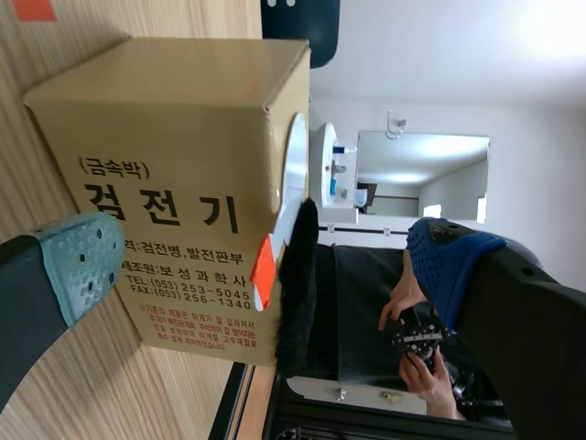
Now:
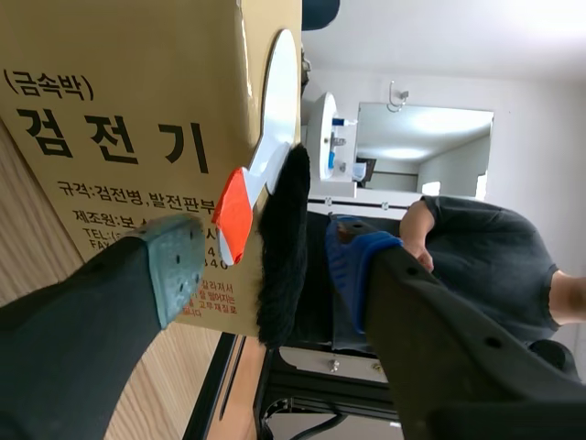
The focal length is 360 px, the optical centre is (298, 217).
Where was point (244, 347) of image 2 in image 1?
[253, 378]
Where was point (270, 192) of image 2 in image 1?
[287, 244]
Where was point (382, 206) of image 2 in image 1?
[384, 232]
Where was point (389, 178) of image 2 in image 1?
[390, 202]
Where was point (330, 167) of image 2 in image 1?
[332, 193]
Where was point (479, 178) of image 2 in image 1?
[479, 200]
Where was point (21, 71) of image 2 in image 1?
[93, 158]
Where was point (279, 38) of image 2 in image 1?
[294, 122]
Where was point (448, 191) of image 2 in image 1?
[449, 214]
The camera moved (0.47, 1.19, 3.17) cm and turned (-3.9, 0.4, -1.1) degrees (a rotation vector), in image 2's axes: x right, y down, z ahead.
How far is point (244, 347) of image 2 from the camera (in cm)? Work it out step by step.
In image 1: (253, 378)
Lens distortion: small
Corrected for the turn = (253, 378) rotated by (3.9, -0.4, 1.1) degrees = (249, 349)
Parallax in x = 249 − 244 = 5 px, too small to triangulate
Estimated depth ≈ 58.0 cm
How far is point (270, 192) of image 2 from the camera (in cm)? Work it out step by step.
In image 1: (287, 244)
Lens distortion: small
Corrected for the turn = (287, 244) rotated by (3.9, -0.4, 1.1) degrees = (284, 219)
Parallax in y = 219 − 192 = 27 px
Pixels from centre = 219 − 217 = 2 px
Depth = (focal length × move down − pixels from centre × move ahead) ÷ parallax = (360 × 1.19 − 2 × 3.17) ÷ 27 = (428.4 − 6.34) ÷ 27 = 422.06 ÷ 27 = 15.6 cm
